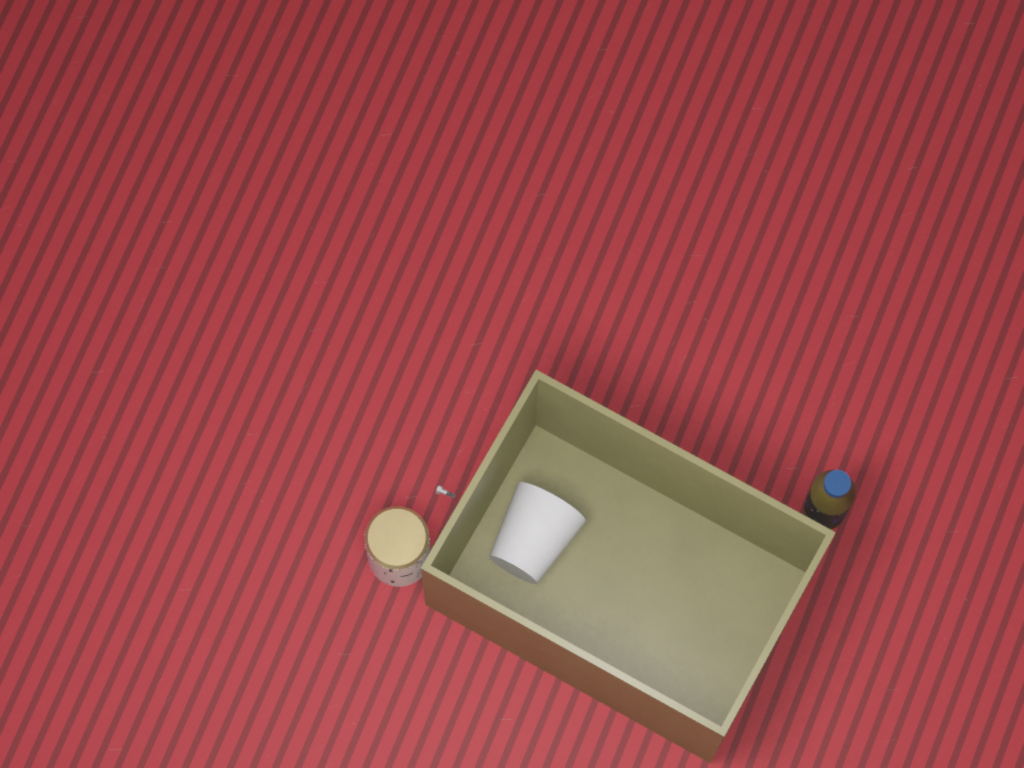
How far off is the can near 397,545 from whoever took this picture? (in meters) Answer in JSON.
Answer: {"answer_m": 3.51}
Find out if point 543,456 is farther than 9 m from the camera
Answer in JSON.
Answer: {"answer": false}
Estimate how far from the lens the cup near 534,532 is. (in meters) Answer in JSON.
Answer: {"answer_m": 3.54}
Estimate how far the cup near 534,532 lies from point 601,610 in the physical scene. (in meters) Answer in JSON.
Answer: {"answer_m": 0.14}
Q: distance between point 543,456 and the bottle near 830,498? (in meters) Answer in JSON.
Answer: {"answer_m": 0.36}
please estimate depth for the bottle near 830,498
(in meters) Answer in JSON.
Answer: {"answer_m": 3.52}
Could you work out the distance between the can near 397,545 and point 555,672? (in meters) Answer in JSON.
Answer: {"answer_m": 0.24}
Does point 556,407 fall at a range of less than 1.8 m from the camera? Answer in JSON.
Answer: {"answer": false}
